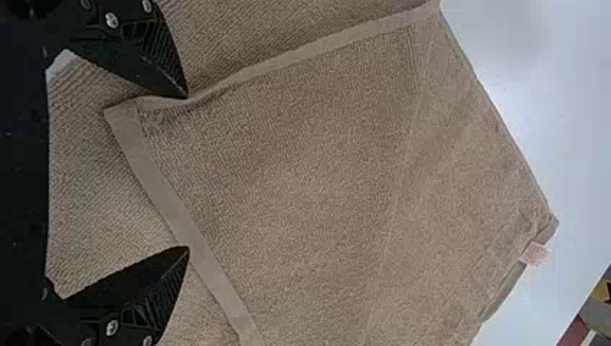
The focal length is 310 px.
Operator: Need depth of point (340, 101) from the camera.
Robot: The depth is 22.7 centimeters.
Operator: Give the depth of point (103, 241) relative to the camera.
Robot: Somewhere near 18.2 centimeters.
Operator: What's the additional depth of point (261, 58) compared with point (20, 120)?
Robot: Depth difference is 9.9 centimeters.
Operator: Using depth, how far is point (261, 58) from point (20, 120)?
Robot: Close to 13.0 centimeters.
